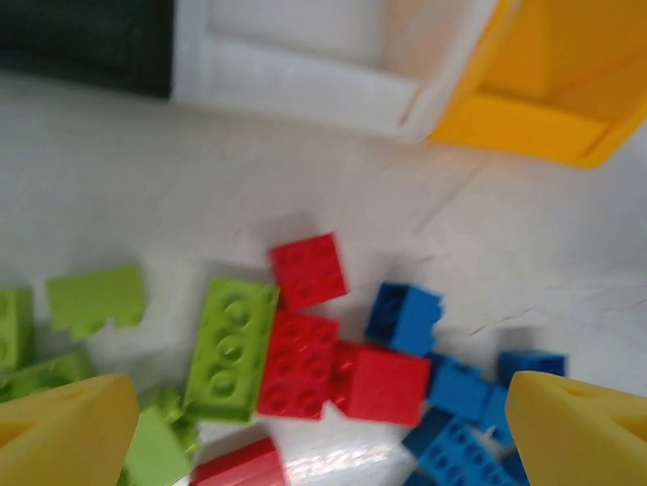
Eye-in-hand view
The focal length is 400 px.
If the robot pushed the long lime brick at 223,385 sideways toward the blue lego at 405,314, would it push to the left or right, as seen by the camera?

right

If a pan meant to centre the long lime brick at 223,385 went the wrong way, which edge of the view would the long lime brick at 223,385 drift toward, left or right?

left

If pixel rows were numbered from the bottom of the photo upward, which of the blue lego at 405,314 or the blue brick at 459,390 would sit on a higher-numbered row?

the blue lego

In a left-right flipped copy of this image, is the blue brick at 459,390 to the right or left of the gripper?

left

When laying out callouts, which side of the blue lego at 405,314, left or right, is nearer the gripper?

left

